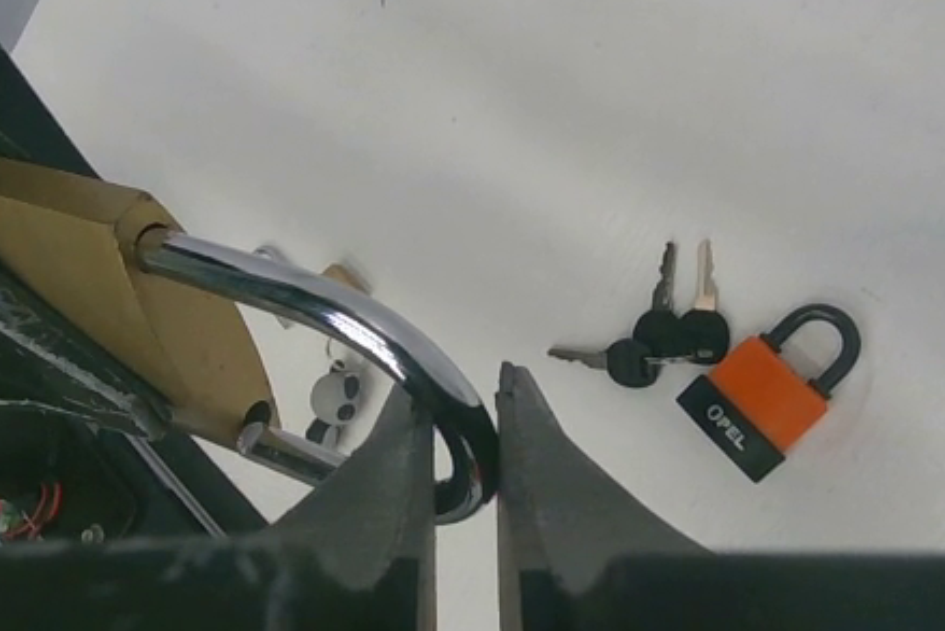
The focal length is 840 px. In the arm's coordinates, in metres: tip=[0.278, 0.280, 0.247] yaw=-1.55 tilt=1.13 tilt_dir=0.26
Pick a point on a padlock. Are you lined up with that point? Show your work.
Padlock: pixel (750, 403)
Spot straight below the gripper: (470, 383)
Error right in the picture ~ 0.013 m
Error up in the picture ~ 0.005 m (as if seen from straight overhead; perspective puts the point's pixel below the landing spot)
Picture right, in the arm's axes = (cos(yaw), sin(yaw)) = (cos(-1.55), sin(-1.55)) = (0.021, -1.000)
Picture up, in the arm's axes = (-sin(yaw), cos(yaw)) = (1.000, 0.021)
Move = error right * picture right + error up * picture up = 0.013 * (0.021, -1.000) + 0.005 * (1.000, 0.021) = (0.005, -0.013) m
New position = tip + move = (0.278, 0.280) + (0.005, -0.013) = (0.283, 0.267) m
Length of the move = sqrt(0.005**2 + (-0.013)**2) = 0.014 m
Lined up (within 0.02 m)? 0.014 < 0.02, so yes
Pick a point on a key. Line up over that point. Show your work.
Key: pixel (702, 321)
Spot straight below the gripper: (470, 383)
Error right in the picture ~ -0.006 m (as if seen from straight overhead; perspective puts the point's pixel right of the landing spot)
Error up in the picture ~ 0.041 m
Picture right, in the arm's axes = (cos(yaw), sin(yaw)) = (cos(-1.55), sin(-1.55)) = (0.021, -1.000)
Picture up, in the arm's axes = (-sin(yaw), cos(yaw)) = (1.000, 0.021)
Move = error right * picture right + error up * picture up = -0.006 * (0.021, -1.000) + 0.041 * (1.000, 0.021) = (0.041, 0.007) m
New position = tip + move = (0.278, 0.280) + (0.041, 0.007) = (0.319, 0.287) m
Length of the move = sqrt(0.041**2 + 0.007**2) = 0.042 m
Already lined up (within 0.02 m)? 0.042 >= 0.02, so no
